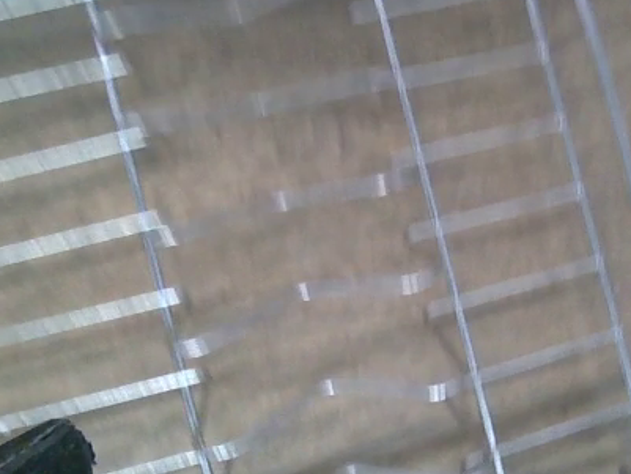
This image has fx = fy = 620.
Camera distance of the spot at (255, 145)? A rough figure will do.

around 26 centimetres

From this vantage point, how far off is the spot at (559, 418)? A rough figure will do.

around 26 centimetres

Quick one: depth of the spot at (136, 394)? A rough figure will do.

around 26 centimetres

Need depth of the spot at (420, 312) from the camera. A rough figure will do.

around 26 centimetres

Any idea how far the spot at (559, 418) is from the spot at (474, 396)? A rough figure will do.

around 4 centimetres

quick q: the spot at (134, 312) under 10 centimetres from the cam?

no

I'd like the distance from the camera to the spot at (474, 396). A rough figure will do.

around 26 centimetres

